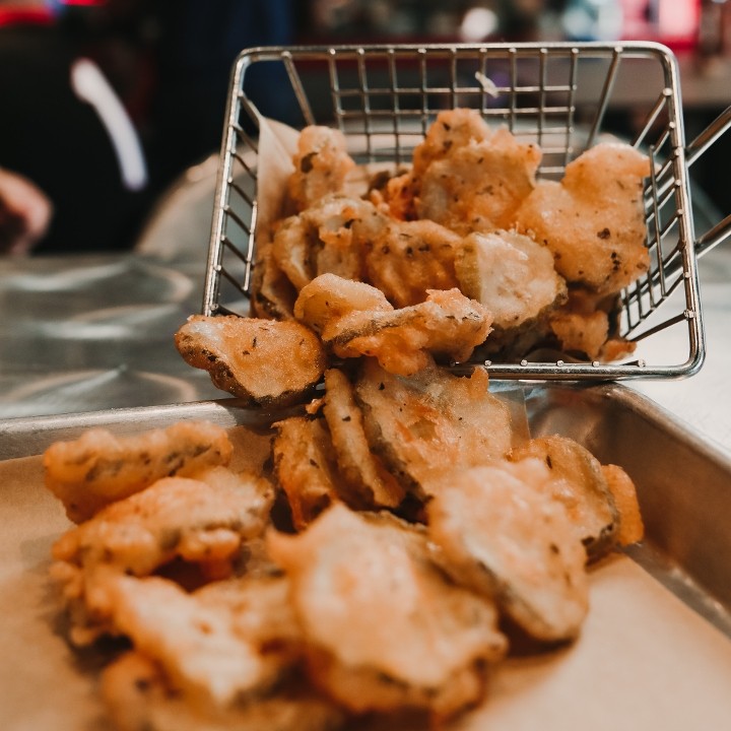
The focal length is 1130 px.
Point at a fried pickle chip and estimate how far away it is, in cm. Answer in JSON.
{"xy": [384, 608], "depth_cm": 21.2}
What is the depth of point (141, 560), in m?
0.23
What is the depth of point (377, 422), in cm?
26.0
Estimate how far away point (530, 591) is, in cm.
22.7
